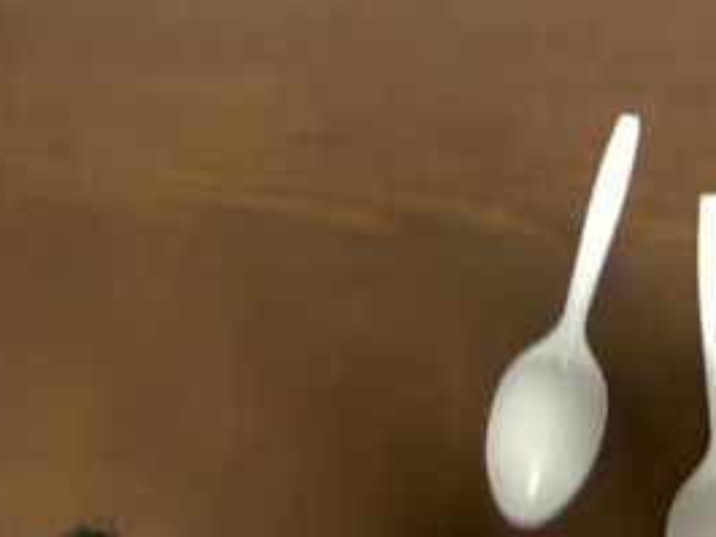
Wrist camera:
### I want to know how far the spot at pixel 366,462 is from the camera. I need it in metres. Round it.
0.29 m

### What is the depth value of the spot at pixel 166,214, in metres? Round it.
0.37 m

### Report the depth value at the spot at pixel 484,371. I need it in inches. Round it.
12 in

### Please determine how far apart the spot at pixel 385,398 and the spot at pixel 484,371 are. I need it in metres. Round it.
0.03 m

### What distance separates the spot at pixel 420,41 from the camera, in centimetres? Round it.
40 cm

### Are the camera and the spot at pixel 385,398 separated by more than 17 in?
No

